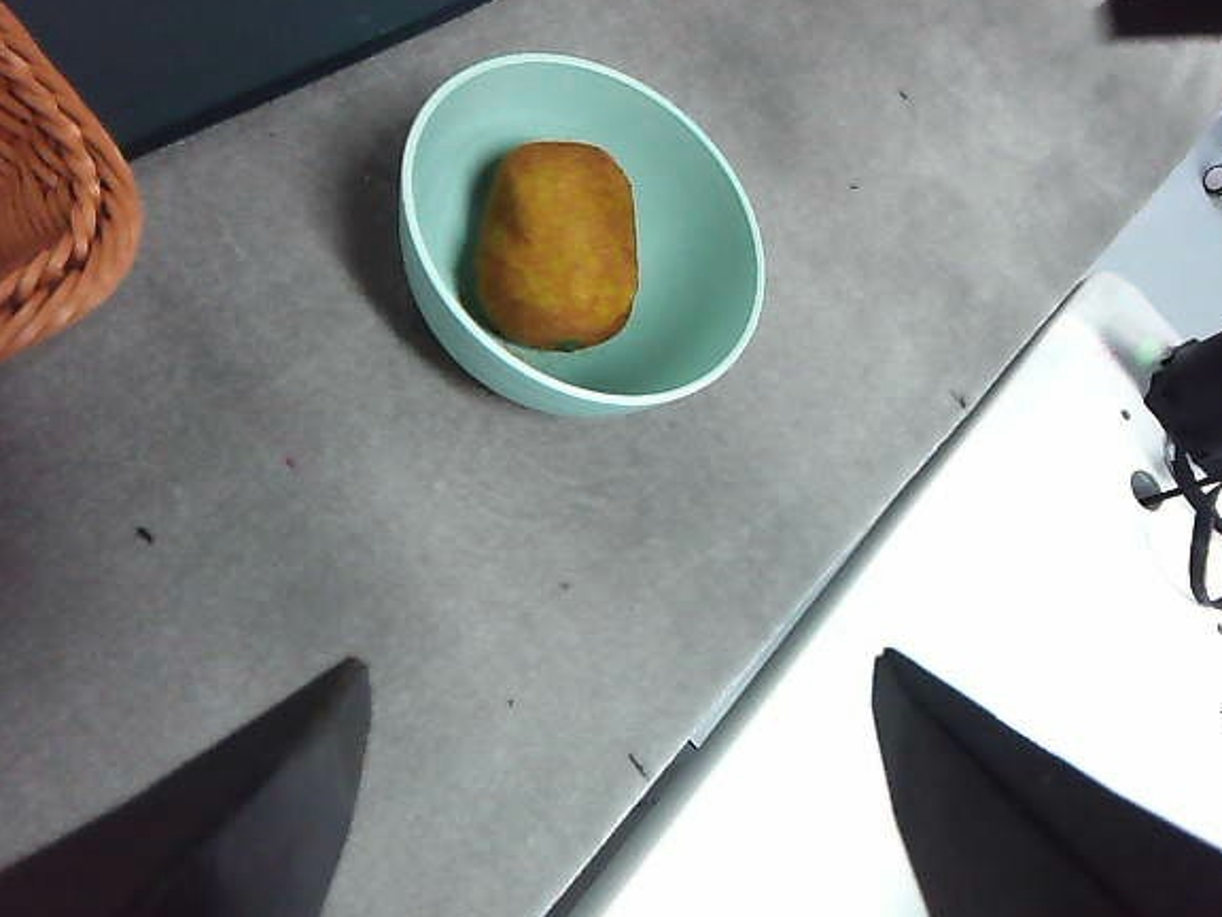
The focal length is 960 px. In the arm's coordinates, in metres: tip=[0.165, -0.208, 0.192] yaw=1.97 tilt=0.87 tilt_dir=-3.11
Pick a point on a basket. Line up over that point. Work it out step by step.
Basket: pixel (37, 209)
Spot straight below the gripper: (389, 806)
Gap right in the picture: about -0.106 m
Gap up in the picture: about 0.127 m
Picture right, in the arm's axes = (cos(yaw), sin(yaw)) = (cos(1.97), sin(1.97)) = (-0.389, 0.921)
Picture up, in the arm's axes = (-sin(yaw), cos(yaw)) = (-0.921, -0.389)
Move = gap right * picture right + gap up * picture up = -0.106 * (-0.389, 0.921) + 0.127 * (-0.921, -0.389) = (-0.076, -0.147) m
Target = tip + move = (0.165, -0.208) + (-0.076, -0.147) = (0.089, -0.355) m
Distance to move = sqrt((-0.076)^2 + (-0.147)^2) = 0.165 m
Lined up before moving (within 0.02 m)? 0.165 >= 0.02, so no
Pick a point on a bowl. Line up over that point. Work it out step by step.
Bowl: pixel (701, 255)
Spot straight below the gripper: (389, 806)
Gap right in the picture: about 0.084 m
Gap up in the picture: about 0.181 m
Picture right, in the arm's axes = (cos(yaw), sin(yaw)) = (cos(1.97), sin(1.97)) = (-0.389, 0.921)
Picture up, in the arm's axes = (-sin(yaw), cos(yaw)) = (-0.921, -0.389)
Move = gap right * picture right + gap up * picture up = 0.084 * (-0.389, 0.921) + 0.181 * (-0.921, -0.389) = (-0.199, 0.007) m
Target = tip + move = (0.165, -0.208) + (-0.199, 0.007) = (-0.034, -0.201) m
Distance to move = sqrt((-0.199)^2 + 0.007^2) = 0.199 m
Lined up before moving (within 0.02 m)? 0.199 >= 0.02, so no
